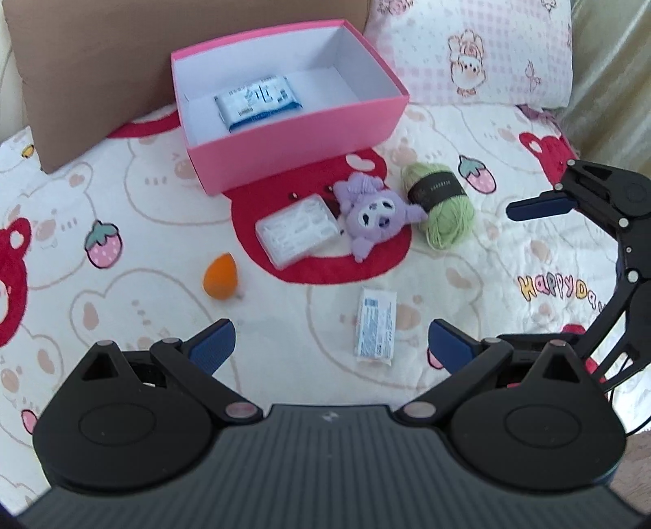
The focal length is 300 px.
Which is nearer to us in this shot, the spot at x=464, y=235 or the spot at x=386, y=400?
[A] the spot at x=464, y=235
[B] the spot at x=386, y=400
=> [B] the spot at x=386, y=400
How far does the spot at x=196, y=350 lie from the point of view of this shot?
[A] 5 cm
[B] 10 cm
=> [B] 10 cm
Along the viewing direction, how far away is the spot at x=580, y=254?
[A] 42 cm
[B] 80 cm
=> [A] 42 cm
Please compute the straight-line distance between the spot at x=280, y=94 and the spot at x=386, y=400.
[A] 93 cm
[B] 192 cm
[C] 22 cm
[D] 46 cm
=> [D] 46 cm
At what distance from the camera does the spot at x=144, y=158 appear?
[A] 64 cm
[B] 39 cm
=> [B] 39 cm
From where this photo was taken, how far away is the spot at x=280, y=94?
[A] 43 cm
[B] 28 cm
=> [A] 43 cm
What distance separates the spot at x=422, y=38 from the camera?
[A] 196 cm
[B] 91 cm
[C] 19 cm
[D] 42 cm
=> [D] 42 cm
I want to know how far the spot at x=196, y=350 is from the spot at x=580, y=254.
[A] 35 cm
[B] 62 cm
=> [B] 62 cm
